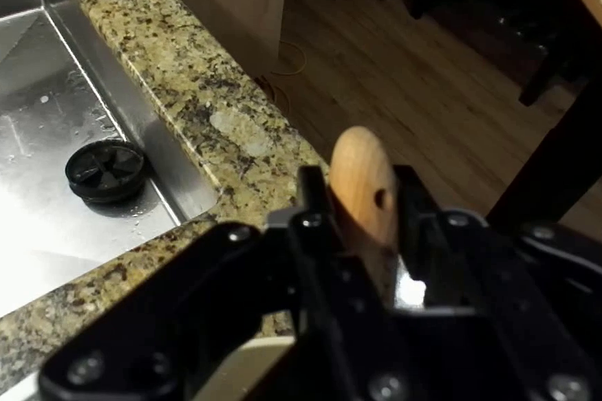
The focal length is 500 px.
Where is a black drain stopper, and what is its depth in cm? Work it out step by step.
Location: (104, 166)
Edge pixels: (65, 171), (144, 171)
Size in pixels = 144 - 65 = 79 px
True size ≈ 8.5 cm
Depth = focal length · true size / size in pixels = 500 · 8.5 / 79 = 53.8 cm
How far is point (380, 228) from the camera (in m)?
0.148
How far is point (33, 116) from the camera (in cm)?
62.9
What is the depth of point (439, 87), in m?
1.728
